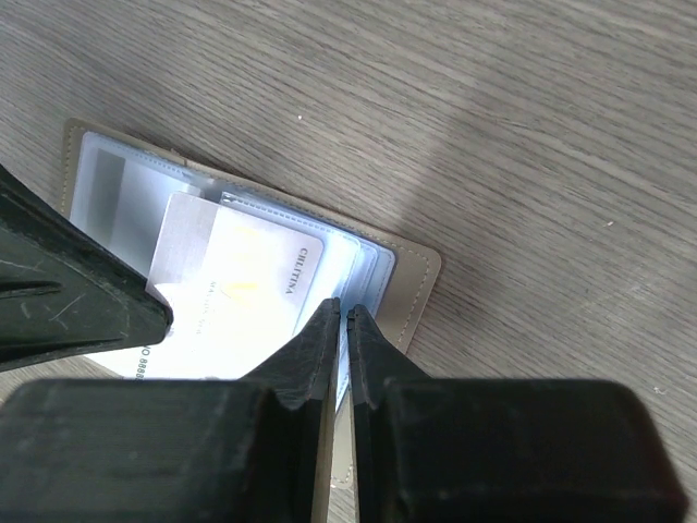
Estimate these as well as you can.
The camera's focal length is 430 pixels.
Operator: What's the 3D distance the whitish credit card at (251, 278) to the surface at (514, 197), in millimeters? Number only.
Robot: 93
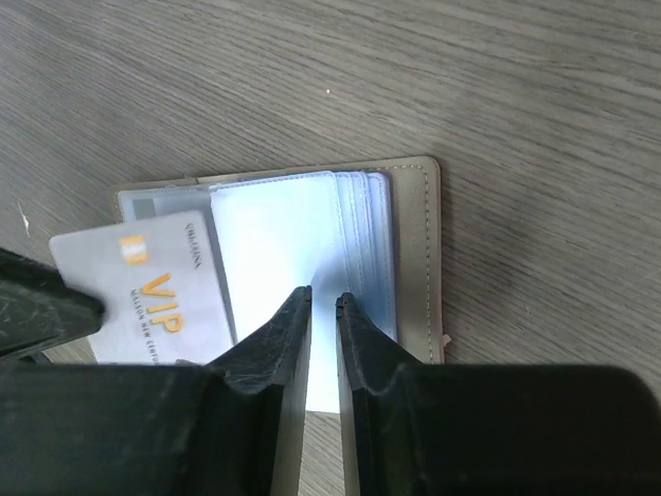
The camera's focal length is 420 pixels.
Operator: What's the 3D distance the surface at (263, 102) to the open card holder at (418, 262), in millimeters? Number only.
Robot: 84
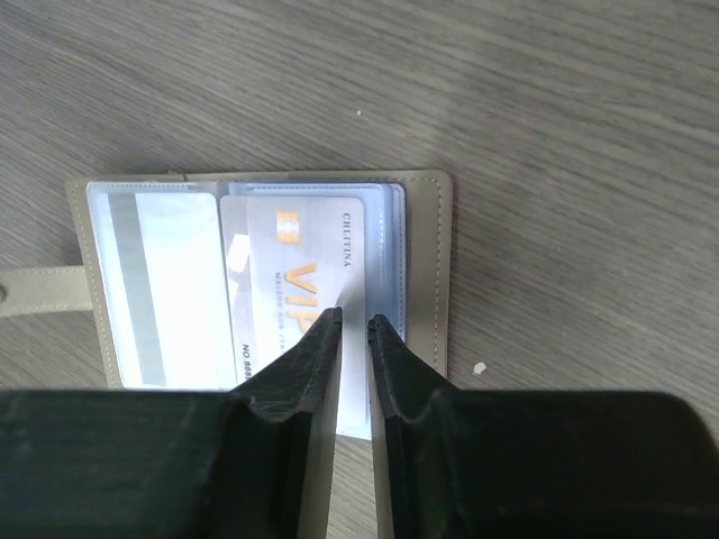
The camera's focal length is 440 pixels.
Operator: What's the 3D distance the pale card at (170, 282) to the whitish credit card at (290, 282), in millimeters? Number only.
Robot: 55
